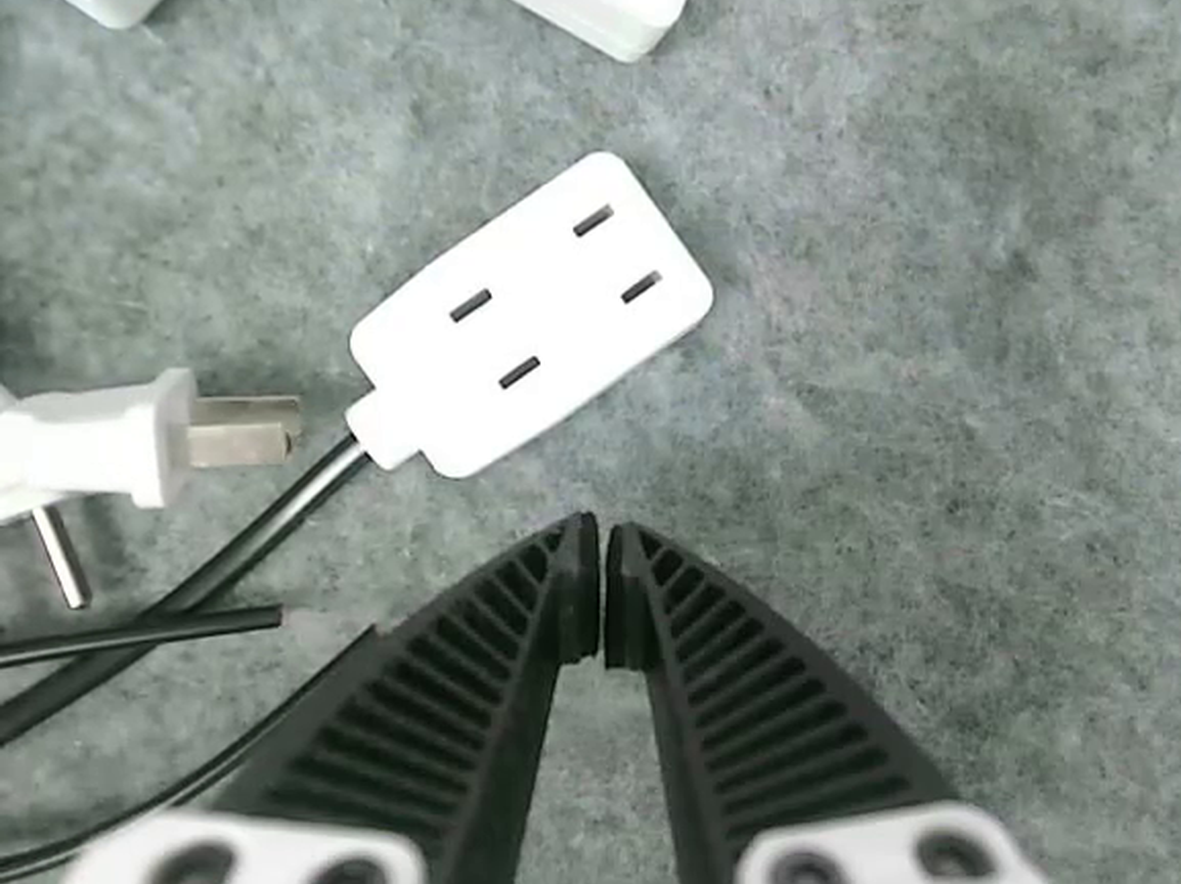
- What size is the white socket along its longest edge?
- ~5.7 cm
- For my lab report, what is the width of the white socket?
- ~3.0 cm
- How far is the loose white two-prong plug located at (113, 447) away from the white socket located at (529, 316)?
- ~6.0 cm
